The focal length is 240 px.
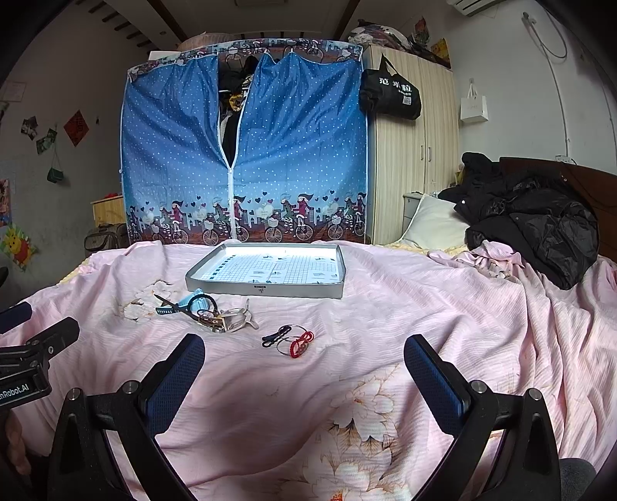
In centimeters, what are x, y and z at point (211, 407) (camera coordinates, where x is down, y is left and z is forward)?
(14.4, 9.6, 20.1)

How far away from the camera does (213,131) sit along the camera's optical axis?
3.596ft

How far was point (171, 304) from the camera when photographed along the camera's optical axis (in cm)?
38.8

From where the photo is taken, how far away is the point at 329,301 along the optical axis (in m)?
0.442

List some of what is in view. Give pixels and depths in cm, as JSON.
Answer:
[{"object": "small black clip", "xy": [275, 334], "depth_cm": 34.2}, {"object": "red ornament", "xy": [302, 342], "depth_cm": 32.2}]

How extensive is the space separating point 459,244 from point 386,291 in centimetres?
54.0

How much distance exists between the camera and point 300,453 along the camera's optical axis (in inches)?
5.97

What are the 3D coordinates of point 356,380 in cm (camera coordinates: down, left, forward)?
(12.2, -5.7, 23.5)

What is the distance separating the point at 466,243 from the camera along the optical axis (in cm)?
75.2

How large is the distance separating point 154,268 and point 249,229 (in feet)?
2.519

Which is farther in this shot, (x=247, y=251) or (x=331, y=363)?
(x=247, y=251)

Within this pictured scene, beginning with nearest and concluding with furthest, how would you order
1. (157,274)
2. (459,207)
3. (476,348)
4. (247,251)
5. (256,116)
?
(476,348) → (157,274) → (247,251) → (459,207) → (256,116)

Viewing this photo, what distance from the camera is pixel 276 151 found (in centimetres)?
116.8

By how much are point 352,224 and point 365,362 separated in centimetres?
119.2

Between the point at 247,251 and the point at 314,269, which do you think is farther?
the point at 247,251

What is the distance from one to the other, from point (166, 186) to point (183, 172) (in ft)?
0.443

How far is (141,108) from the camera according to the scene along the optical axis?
37.77 inches

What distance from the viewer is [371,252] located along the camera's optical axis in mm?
642
